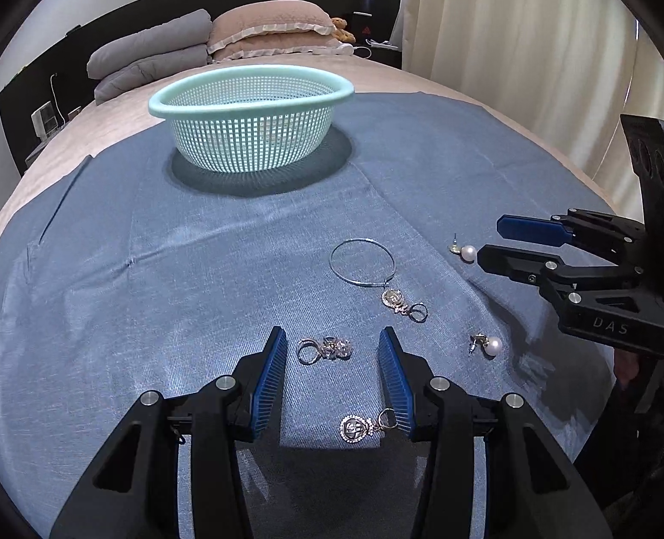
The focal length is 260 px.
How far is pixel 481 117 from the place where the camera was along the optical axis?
450 millimetres

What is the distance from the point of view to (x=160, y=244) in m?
0.16

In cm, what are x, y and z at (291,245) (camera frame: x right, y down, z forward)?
(-2.7, -1.6, 17.2)

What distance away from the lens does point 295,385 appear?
119mm

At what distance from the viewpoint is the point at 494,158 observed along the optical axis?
306 millimetres

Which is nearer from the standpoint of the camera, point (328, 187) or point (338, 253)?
point (338, 253)

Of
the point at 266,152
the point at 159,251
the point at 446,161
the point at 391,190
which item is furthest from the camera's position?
the point at 446,161

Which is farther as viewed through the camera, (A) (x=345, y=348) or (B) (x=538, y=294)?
(B) (x=538, y=294)

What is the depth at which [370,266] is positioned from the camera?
16.7 centimetres

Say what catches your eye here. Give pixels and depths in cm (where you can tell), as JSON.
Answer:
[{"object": "curtain", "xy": [523, 54]}, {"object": "charm", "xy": [392, 299], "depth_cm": 15.3}, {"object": "blue cloth", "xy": [139, 268], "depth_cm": 14.9}, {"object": "mint mesh basket", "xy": [250, 131]}, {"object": "round pendant earring", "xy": [357, 428], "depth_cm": 10.8}]

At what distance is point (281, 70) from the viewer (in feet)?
0.88

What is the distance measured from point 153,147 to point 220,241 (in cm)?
22.4

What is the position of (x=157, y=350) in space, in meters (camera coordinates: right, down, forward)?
(-0.096, 0.045, 0.118)

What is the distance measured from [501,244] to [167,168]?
0.33 meters

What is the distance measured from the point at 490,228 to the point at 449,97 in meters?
0.52

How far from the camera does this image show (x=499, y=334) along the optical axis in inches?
5.57

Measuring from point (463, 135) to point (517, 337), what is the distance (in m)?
0.34

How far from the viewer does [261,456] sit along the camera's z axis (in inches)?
3.77
